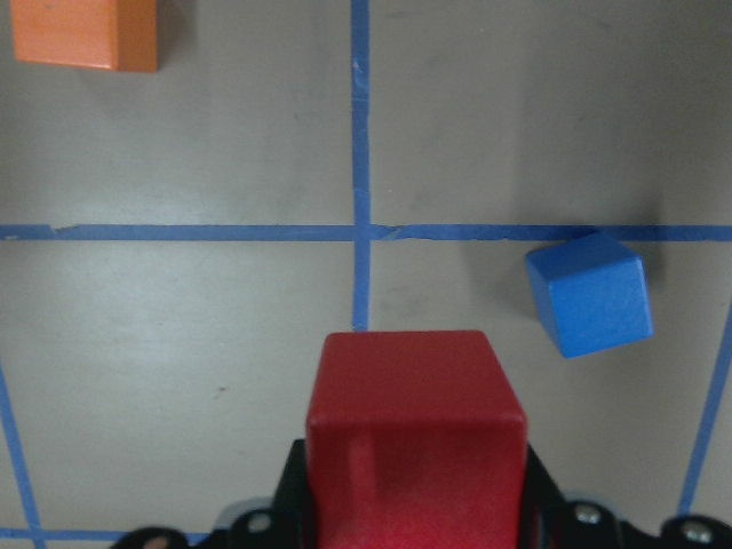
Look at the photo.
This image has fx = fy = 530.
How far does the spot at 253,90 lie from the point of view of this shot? Approx. 29.2cm.
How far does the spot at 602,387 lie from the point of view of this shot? Approx. 35.0cm.
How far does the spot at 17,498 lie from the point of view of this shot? Approx. 38.4cm.
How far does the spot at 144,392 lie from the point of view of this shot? Approx. 35.5cm.
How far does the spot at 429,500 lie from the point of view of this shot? Approx. 12.5cm.
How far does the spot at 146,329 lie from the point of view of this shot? Approx. 34.0cm.
